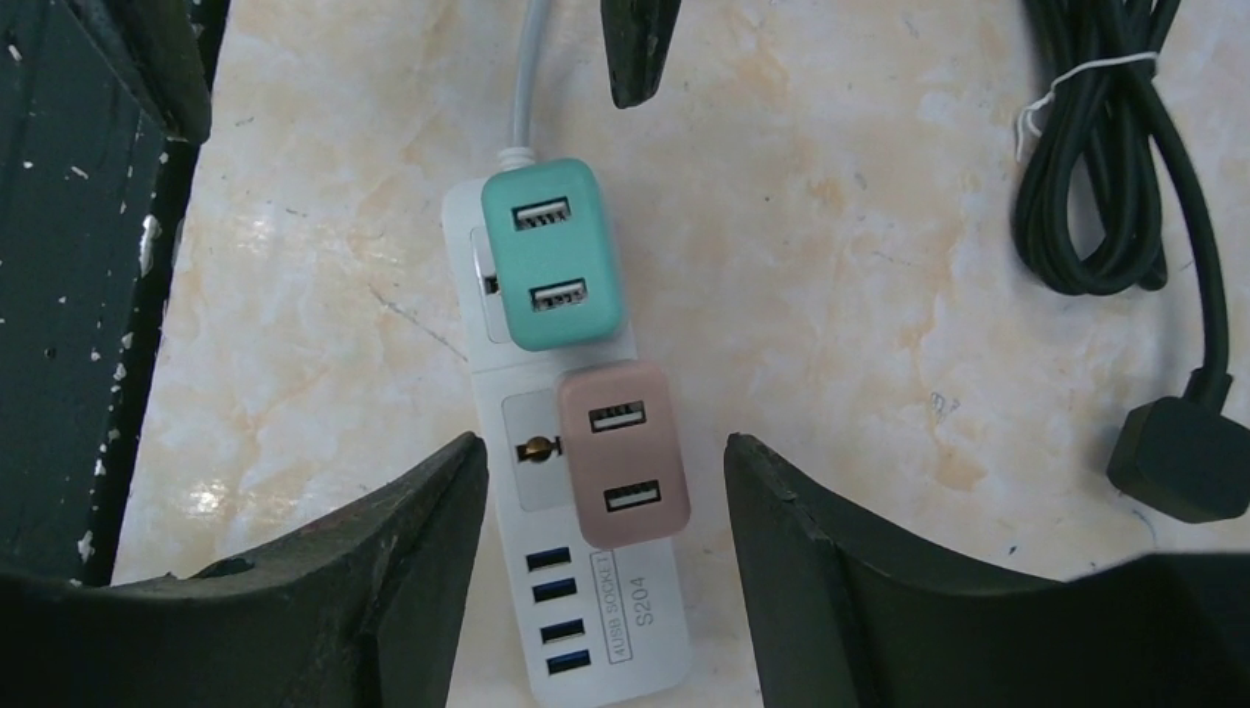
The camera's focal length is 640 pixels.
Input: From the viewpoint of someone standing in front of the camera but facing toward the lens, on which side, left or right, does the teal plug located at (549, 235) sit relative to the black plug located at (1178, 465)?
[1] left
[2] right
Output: 2
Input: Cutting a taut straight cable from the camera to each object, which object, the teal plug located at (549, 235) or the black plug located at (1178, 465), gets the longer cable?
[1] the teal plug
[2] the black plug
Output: 2
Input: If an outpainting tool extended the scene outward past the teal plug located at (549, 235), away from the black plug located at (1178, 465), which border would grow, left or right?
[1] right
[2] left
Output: 2
